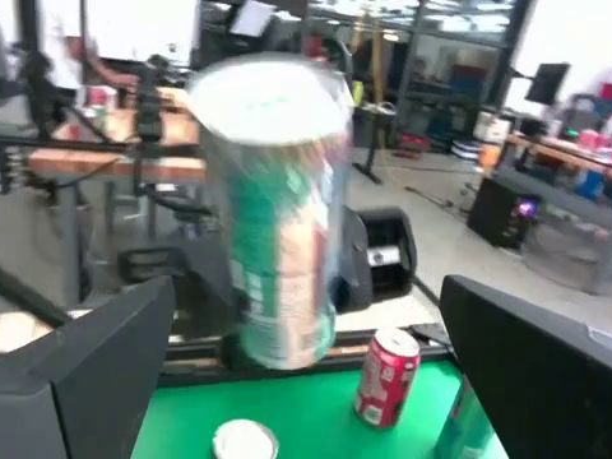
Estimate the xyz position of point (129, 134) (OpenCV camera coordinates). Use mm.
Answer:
(-680, -366, 1544)

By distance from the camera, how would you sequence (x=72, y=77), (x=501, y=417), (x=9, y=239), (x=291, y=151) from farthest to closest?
1. (x=9, y=239)
2. (x=72, y=77)
3. (x=291, y=151)
4. (x=501, y=417)

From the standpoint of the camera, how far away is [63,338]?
0.068 m

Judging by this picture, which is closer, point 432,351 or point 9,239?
point 432,351

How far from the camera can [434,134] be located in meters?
5.055

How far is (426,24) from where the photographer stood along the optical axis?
442.8 centimetres

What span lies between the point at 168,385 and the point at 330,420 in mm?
223

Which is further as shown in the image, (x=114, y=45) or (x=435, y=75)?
(x=435, y=75)

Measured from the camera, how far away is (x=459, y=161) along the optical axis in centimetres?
522.8

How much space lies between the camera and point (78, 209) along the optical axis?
1421mm

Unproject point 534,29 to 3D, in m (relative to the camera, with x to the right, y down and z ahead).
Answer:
(2.232, -1.953, 4.155)

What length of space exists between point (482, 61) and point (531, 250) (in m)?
2.452

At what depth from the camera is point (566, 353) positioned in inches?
2.78

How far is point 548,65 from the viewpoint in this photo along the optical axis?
355.8 cm

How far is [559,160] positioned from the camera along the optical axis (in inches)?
130.43

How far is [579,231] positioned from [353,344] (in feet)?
10.675

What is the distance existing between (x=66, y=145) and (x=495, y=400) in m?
1.613

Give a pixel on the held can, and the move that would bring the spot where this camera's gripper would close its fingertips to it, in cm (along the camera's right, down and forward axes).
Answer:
(274, 217), offset (-1.4, -2.2, 3.1)
